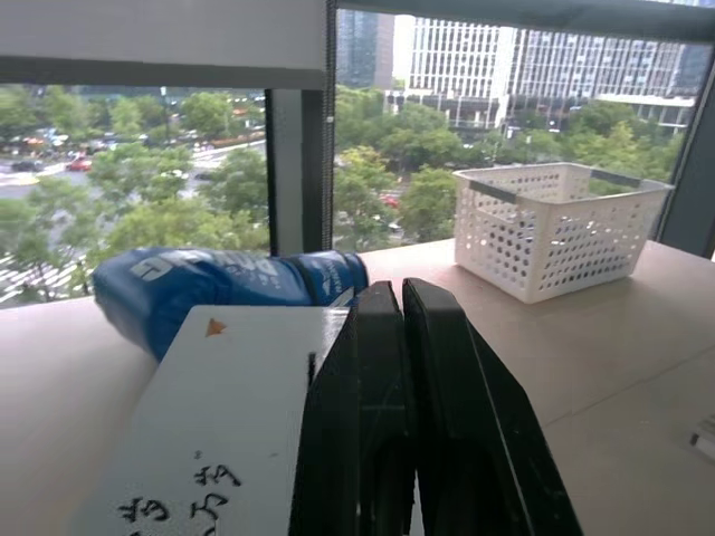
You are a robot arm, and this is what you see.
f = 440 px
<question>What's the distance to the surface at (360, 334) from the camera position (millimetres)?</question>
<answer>It's 74mm away.</answer>
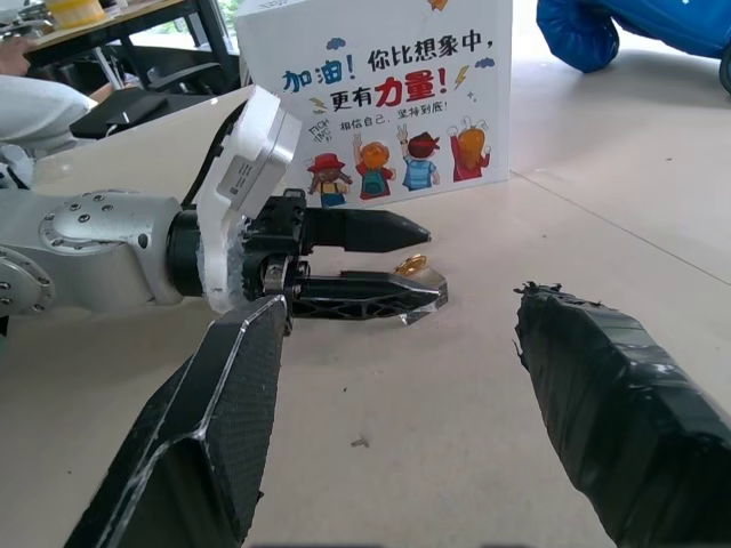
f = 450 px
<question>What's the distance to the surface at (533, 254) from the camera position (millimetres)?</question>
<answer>It's 267mm away.</answer>
